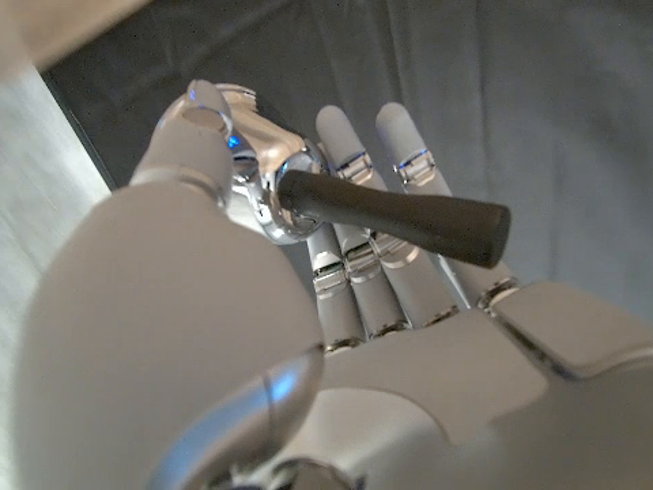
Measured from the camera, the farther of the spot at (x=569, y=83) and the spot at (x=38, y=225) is the spot at (x=38, y=225).
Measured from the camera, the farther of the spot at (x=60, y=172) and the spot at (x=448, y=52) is the spot at (x=60, y=172).
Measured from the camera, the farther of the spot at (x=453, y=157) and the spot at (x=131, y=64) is the spot at (x=131, y=64).
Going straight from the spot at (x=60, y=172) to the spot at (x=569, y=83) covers 982 millimeters.
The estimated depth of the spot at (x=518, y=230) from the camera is 441 millimeters.
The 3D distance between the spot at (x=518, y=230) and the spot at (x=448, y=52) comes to 256 millimeters.
